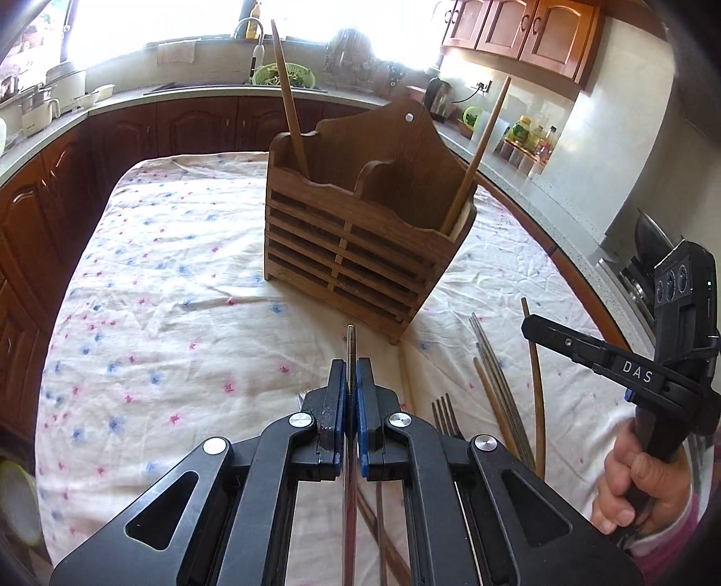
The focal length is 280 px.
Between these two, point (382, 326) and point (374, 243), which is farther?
point (382, 326)

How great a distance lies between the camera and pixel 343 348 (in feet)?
0.751

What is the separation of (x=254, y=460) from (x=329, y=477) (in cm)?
2.2

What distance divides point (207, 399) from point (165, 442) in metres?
0.047

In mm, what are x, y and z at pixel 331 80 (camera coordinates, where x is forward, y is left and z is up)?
(1149, 79, 1136)

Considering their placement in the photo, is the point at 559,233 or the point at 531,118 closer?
the point at 559,233

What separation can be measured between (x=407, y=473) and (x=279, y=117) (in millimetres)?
1201

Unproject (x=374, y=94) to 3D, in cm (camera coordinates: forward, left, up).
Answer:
(124.2, -15.1, 111.0)

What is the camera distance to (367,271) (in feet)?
0.696

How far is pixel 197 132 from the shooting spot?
867 mm

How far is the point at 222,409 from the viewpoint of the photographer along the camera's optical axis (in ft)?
0.554

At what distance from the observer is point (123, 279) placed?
21.1cm

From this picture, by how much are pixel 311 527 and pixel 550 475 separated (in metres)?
0.230

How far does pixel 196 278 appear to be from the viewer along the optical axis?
0.238 metres

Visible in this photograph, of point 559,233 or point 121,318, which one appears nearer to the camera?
point 121,318

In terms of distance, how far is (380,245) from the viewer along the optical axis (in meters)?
0.189

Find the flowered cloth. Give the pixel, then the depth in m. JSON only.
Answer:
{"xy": [180, 280], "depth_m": 0.232}

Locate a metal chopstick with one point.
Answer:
[351,343]

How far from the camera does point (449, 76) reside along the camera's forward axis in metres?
1.371

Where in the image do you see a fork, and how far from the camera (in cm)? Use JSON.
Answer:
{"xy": [446, 415], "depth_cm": 20.4}

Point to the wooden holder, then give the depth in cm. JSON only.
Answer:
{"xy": [356, 235], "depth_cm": 19.1}
